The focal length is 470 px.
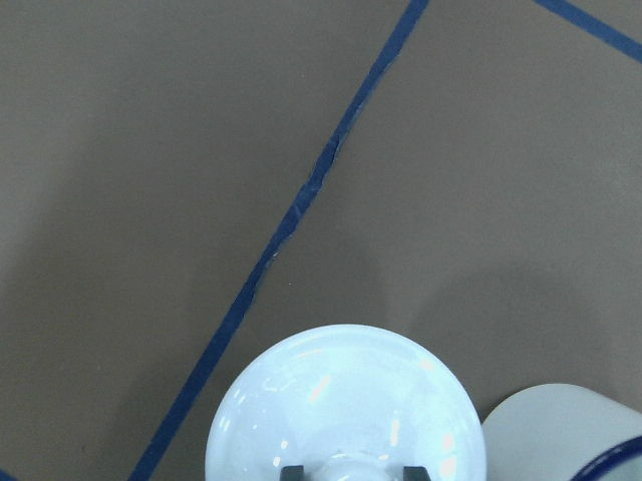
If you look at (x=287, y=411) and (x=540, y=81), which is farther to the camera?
(x=540, y=81)

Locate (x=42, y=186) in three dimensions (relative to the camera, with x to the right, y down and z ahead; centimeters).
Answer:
(-15.7, -3.2, 26.1)

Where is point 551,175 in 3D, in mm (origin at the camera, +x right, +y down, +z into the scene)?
(130, -38, 264)

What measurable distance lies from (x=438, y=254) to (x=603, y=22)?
0.166m

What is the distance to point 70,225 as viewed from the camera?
26.0 cm

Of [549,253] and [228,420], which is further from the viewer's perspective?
[549,253]

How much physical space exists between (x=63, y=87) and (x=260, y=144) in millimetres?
116

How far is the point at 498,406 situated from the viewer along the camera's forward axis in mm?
257

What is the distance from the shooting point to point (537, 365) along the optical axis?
26.0 cm

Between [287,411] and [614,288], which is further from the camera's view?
[614,288]

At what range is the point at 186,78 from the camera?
265mm

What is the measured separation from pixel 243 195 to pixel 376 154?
0.079 metres

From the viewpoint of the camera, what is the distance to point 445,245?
26.2 cm

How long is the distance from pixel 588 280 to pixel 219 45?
24.7cm

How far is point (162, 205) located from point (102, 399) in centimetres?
11.1

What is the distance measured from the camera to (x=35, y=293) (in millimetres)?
258

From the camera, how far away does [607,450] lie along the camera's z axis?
0.173 m

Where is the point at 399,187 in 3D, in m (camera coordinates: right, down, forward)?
(0.044, -0.031, 0.263)

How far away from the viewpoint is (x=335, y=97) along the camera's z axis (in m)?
0.265

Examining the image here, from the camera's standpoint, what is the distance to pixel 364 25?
0.267 metres

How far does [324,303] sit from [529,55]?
0.603ft
